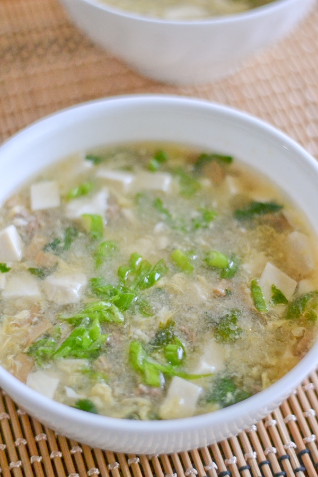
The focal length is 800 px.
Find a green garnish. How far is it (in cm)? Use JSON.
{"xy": [154, 367], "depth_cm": 33.1}
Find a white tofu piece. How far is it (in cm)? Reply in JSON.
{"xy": [277, 281], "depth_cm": 36.1}
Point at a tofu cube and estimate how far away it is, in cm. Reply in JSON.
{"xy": [180, 399], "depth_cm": 32.0}
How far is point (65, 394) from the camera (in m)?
0.323
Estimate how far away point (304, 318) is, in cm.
34.9
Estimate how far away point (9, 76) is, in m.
0.482
